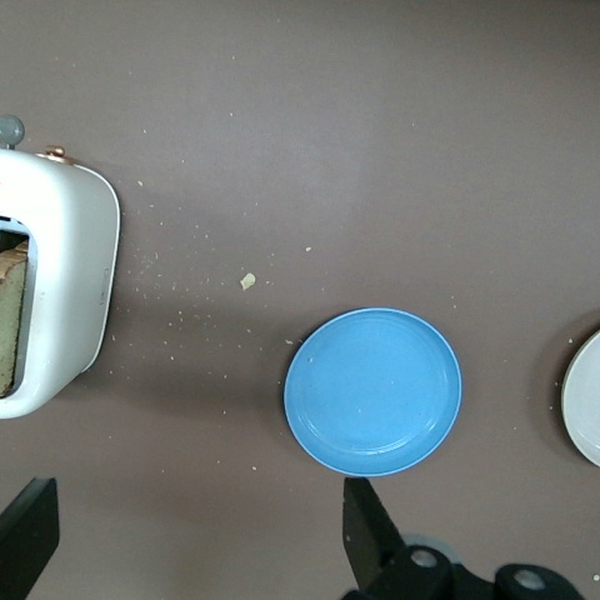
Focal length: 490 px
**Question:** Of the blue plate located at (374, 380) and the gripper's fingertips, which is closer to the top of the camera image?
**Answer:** the blue plate located at (374, 380)

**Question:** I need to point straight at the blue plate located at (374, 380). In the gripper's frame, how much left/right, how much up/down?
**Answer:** right by 17.1cm, then down by 5.8cm

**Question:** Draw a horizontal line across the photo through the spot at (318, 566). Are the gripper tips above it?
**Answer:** yes

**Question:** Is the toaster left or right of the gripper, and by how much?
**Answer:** left by 16.1cm

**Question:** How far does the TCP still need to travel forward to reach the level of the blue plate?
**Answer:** roughly 38.5cm

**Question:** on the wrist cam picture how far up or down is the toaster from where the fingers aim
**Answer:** up by 12.7cm

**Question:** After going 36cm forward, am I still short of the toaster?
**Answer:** no

